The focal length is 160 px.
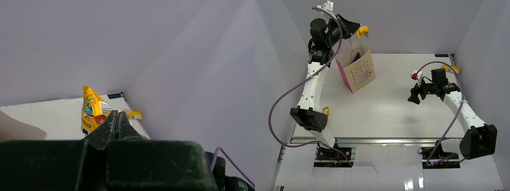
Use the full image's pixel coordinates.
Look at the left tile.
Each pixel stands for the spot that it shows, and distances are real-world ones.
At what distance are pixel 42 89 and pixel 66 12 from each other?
32.3 centimetres

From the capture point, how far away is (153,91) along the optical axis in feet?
3.00

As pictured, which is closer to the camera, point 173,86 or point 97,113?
point 97,113

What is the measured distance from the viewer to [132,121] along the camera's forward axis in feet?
3.00

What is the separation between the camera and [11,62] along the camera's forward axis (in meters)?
0.43

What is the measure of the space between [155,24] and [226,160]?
696mm

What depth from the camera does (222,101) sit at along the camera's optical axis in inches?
27.65

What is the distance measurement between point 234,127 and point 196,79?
0.881 feet

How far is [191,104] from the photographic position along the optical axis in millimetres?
791

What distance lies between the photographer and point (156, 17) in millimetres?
592

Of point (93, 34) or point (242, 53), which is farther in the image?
point (242, 53)

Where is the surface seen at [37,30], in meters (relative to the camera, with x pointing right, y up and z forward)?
(-0.222, 0.170, 0.396)

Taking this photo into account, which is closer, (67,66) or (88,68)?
(67,66)

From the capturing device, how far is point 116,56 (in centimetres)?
67.3

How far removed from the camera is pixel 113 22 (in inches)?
19.99

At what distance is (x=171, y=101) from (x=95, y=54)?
48.9 cm

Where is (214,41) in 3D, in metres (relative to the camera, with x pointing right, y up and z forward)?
(0.399, 0.249, 0.689)
